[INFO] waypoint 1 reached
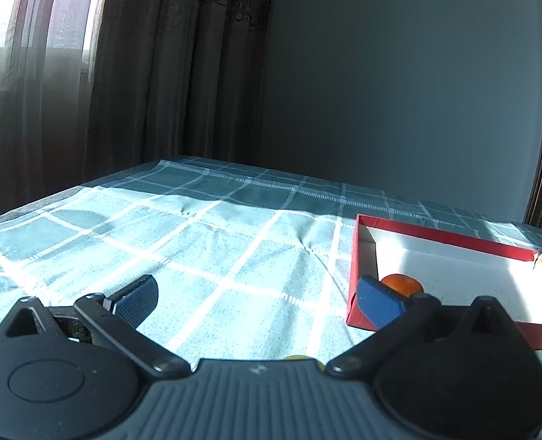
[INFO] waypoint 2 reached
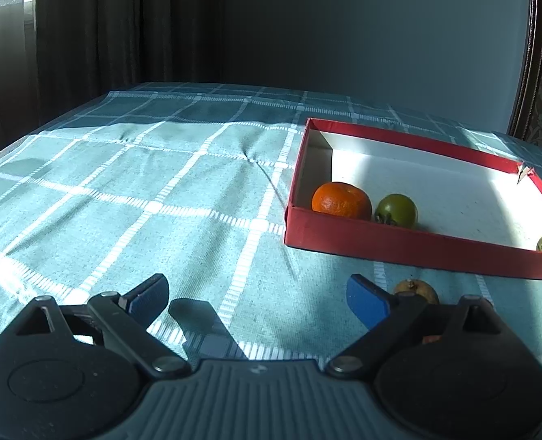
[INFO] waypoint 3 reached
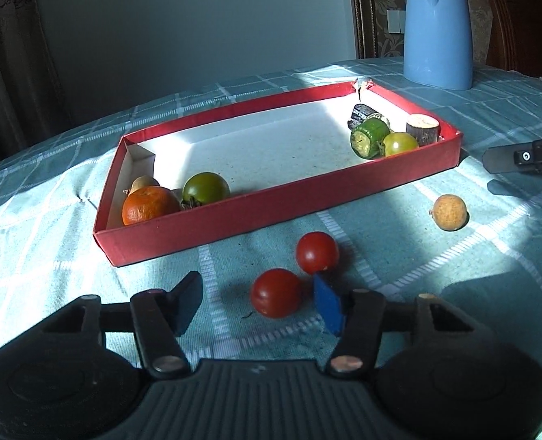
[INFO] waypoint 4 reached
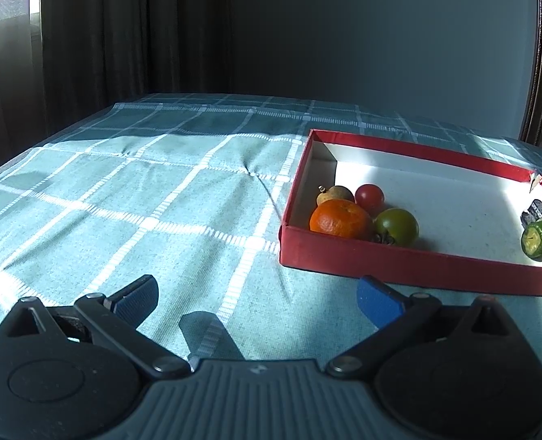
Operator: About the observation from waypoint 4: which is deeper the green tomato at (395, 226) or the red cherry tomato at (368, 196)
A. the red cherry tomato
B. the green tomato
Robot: A
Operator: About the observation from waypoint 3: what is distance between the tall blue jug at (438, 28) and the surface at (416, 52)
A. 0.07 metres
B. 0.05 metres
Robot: A
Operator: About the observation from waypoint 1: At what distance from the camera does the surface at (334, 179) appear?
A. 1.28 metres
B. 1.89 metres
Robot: A
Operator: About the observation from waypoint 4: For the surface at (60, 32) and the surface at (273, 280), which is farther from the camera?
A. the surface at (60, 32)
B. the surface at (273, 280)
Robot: A
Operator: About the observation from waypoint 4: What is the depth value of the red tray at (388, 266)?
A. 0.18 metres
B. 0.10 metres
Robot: A
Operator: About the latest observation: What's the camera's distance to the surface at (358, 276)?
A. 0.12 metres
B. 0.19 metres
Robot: B
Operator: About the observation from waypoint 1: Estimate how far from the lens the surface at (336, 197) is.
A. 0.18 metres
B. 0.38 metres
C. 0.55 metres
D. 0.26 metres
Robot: C
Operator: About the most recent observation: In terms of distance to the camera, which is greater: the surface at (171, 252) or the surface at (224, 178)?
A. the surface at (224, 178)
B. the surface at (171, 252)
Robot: A
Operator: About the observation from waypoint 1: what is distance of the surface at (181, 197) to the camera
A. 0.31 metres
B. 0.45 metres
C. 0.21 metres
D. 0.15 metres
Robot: B
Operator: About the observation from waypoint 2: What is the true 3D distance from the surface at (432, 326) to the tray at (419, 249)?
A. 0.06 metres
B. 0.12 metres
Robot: B
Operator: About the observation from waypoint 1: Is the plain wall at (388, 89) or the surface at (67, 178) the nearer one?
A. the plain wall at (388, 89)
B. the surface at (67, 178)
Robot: B
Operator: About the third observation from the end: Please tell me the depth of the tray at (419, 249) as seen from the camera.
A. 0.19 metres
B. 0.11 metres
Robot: A
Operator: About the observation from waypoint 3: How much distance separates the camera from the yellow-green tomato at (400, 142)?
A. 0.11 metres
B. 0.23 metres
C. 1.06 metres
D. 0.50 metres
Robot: B
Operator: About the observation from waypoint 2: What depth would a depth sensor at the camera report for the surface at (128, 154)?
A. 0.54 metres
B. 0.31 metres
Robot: B
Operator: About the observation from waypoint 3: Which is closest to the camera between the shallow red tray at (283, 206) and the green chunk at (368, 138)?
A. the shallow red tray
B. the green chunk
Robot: A
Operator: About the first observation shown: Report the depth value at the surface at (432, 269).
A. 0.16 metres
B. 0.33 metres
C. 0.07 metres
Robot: B
